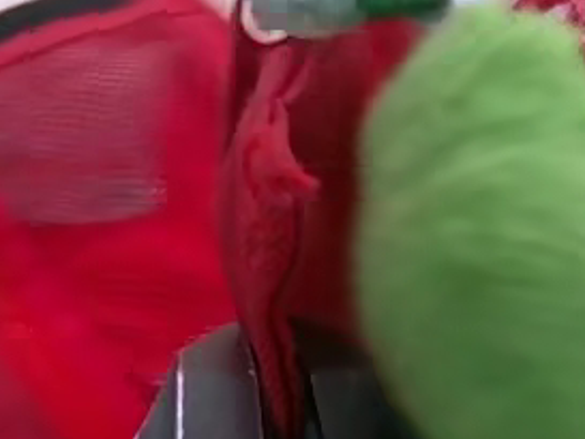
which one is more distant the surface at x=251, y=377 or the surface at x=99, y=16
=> the surface at x=99, y=16
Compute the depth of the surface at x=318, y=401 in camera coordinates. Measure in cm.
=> ~6.8 centimetres
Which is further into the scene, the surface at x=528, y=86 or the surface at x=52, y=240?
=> the surface at x=52, y=240
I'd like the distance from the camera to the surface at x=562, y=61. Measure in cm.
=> ~6.9 centimetres
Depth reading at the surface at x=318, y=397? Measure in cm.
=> ~6.9 centimetres
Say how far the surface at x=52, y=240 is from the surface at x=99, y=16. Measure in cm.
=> ~11.4 centimetres
